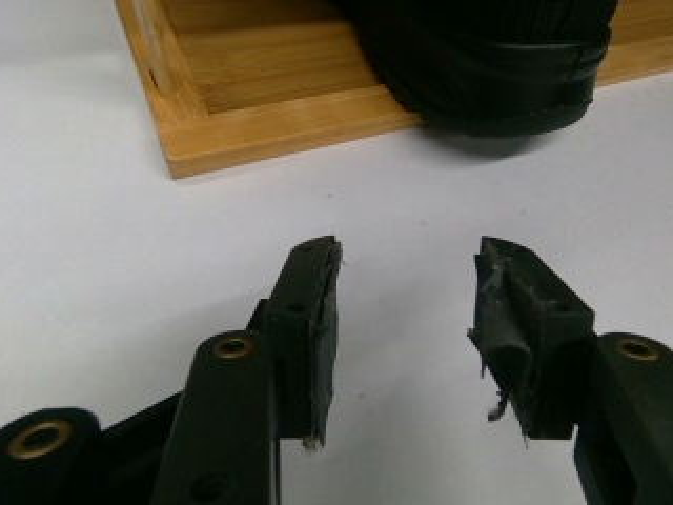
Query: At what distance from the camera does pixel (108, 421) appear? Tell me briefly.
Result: In this image, the depth of pixel (108, 421) is roughly 128 mm.
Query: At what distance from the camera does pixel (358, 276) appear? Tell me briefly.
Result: In this image, the depth of pixel (358, 276) is roughly 161 mm.
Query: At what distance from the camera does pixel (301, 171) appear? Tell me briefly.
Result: In this image, the depth of pixel (301, 171) is roughly 185 mm.
